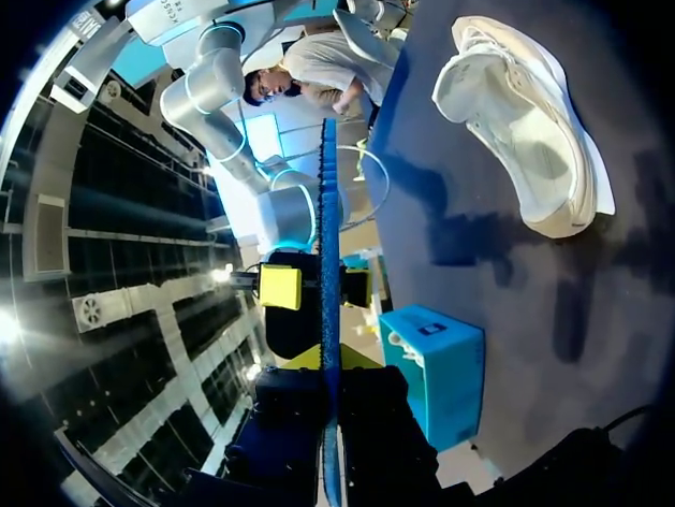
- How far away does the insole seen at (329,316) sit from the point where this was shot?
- The depth of the insole seen at (329,316) is 8.1 centimetres.
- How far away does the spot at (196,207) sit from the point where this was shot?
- The depth of the spot at (196,207) is 492.3 centimetres.
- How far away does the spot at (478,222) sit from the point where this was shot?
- The depth of the spot at (478,222) is 34.0 centimetres.
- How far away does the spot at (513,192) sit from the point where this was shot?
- The depth of the spot at (513,192) is 23.9 centimetres.
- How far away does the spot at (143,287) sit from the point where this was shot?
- The depth of the spot at (143,287) is 293.8 centimetres.
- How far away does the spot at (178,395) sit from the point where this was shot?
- The depth of the spot at (178,395) is 295.0 centimetres.
